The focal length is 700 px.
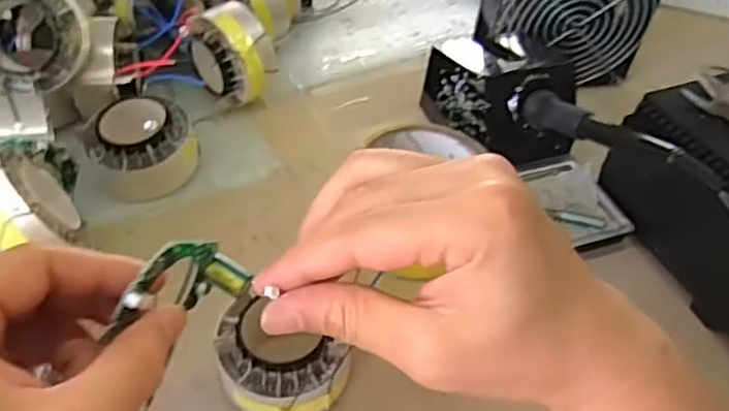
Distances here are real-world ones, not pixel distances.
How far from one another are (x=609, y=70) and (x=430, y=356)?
37.2cm

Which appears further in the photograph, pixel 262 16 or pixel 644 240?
pixel 262 16

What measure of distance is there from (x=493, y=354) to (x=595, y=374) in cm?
4.1

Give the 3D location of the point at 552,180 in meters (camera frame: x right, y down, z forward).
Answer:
(0.121, -0.016, 0.451)

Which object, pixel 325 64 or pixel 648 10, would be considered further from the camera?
pixel 325 64

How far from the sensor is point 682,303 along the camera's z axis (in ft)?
1.362

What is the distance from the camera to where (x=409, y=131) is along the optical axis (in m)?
0.435

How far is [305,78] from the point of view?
532 mm

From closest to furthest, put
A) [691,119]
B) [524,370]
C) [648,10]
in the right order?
[524,370], [691,119], [648,10]

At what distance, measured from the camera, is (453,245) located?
233 mm

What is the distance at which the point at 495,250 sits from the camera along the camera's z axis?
22.8cm

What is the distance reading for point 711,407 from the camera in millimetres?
255

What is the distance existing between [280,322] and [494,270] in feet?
0.271

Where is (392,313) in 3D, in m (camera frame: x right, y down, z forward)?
(0.010, 0.038, 0.249)

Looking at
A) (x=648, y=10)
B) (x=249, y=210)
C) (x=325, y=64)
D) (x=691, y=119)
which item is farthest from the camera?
(x=325, y=64)

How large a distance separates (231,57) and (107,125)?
0.306 feet

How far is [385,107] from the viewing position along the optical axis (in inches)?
20.05

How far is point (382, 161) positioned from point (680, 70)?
41.6 cm

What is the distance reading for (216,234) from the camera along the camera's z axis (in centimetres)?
42.4

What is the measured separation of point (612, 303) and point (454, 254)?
6.4 cm

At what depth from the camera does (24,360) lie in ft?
0.833

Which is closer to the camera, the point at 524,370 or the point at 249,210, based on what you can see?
the point at 524,370

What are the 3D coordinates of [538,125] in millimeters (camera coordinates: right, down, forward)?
(106, -49, 427)
